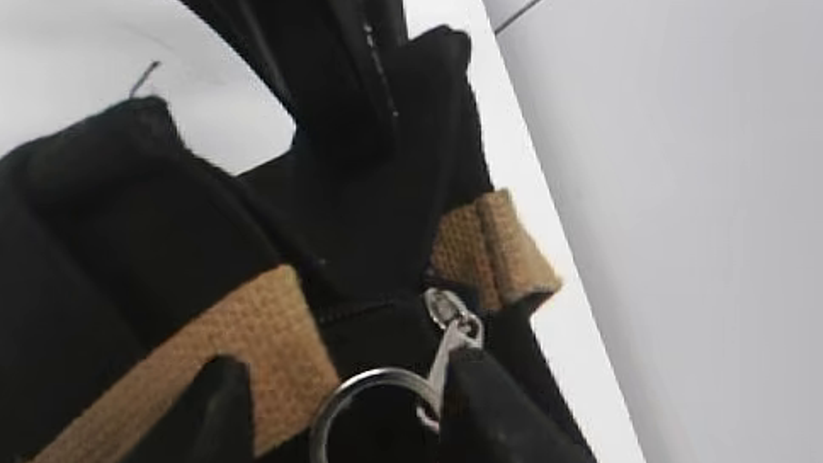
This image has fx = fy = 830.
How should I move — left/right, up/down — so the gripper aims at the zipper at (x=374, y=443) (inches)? 0.2 right, then 0.6 down
